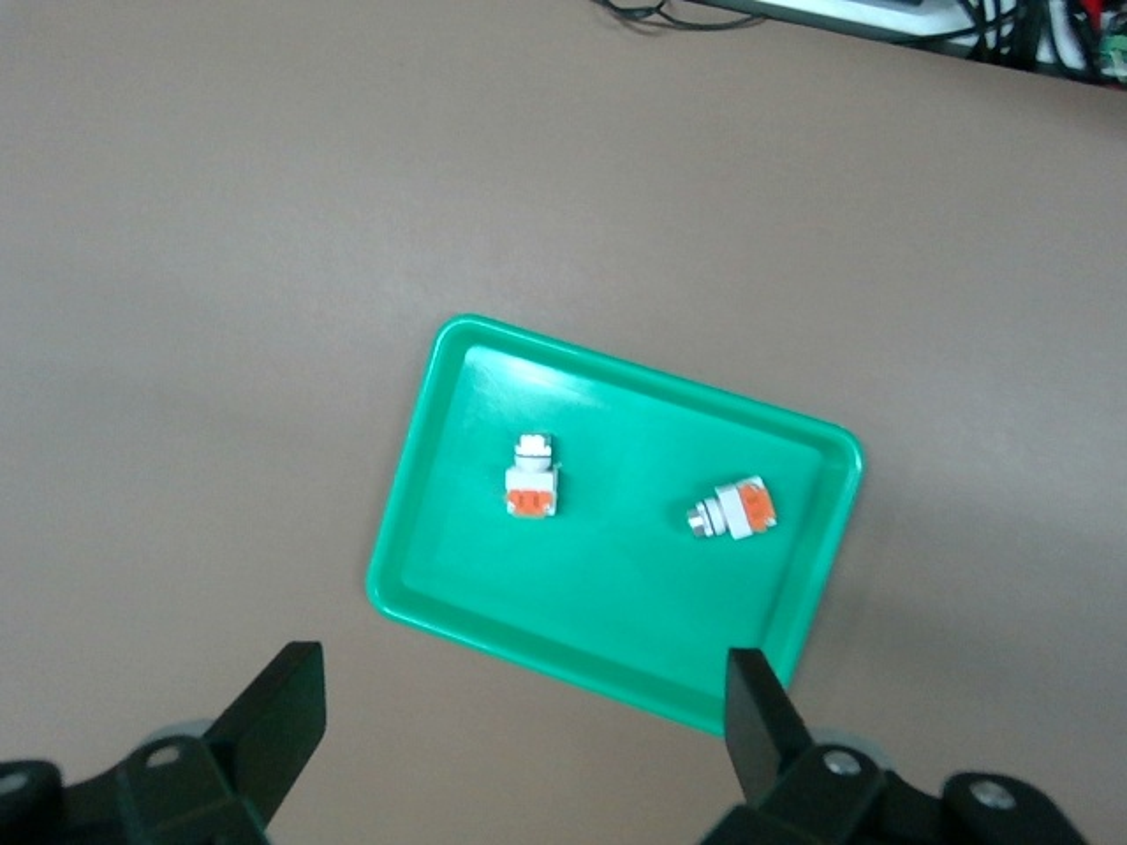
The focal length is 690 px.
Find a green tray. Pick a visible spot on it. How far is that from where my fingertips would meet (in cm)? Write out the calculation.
Where the fingertips would meet: pixel (526, 688), depth: about 16.4 cm
Green tray: pixel (604, 597), depth: about 55.3 cm
Ahead = object depth - fingertip depth = 55.3 - 16.4 = 38.9 cm
Right of the fingertips: about 3.9 cm
Down from the fingertips: about 7.3 cm
Total distance = sqrt(ahead^2 + right^2 + down^2) = sqrt(38.9^2 + 3.9^2 + 7.3^2) = 39.8 cm
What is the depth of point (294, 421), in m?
0.572
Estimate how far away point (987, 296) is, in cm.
50.7
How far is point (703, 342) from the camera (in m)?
0.532
